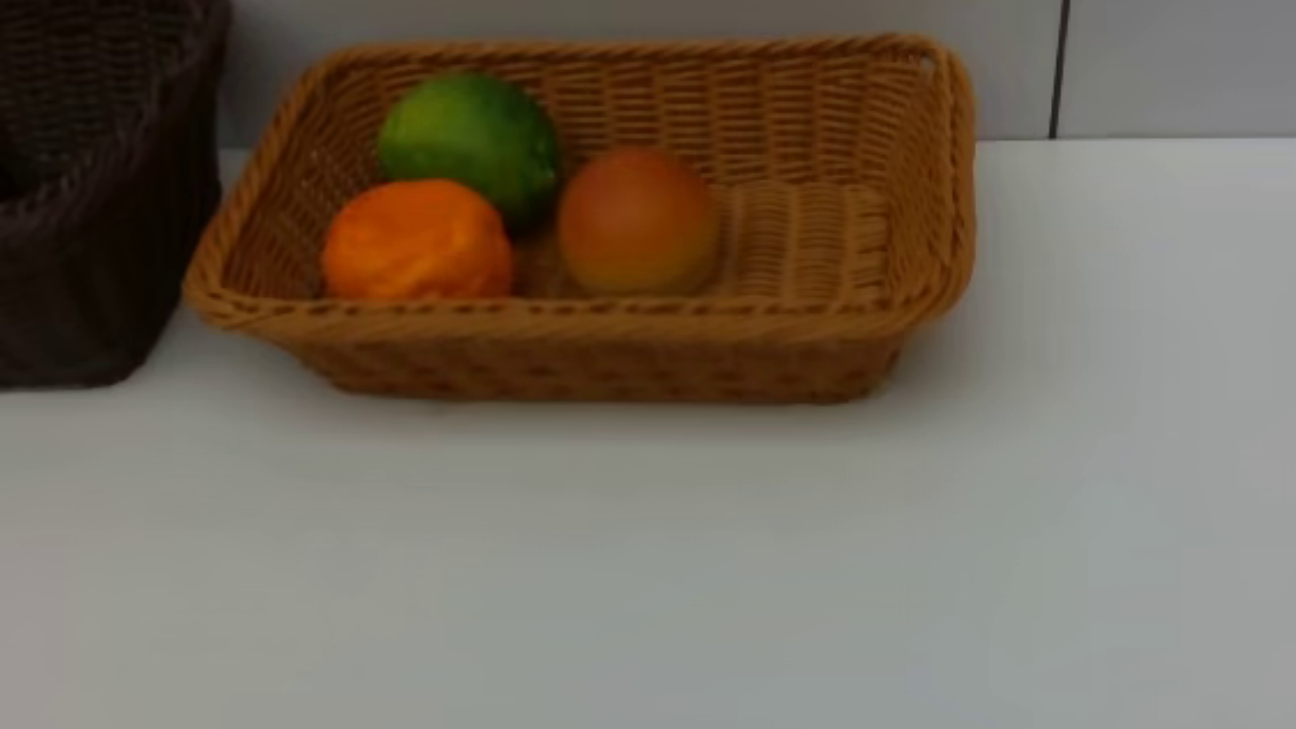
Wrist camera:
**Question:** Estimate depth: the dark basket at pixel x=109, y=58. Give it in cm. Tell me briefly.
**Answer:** The depth is 62.9cm.

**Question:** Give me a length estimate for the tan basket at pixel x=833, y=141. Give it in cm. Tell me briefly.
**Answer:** Probably 29.2cm.

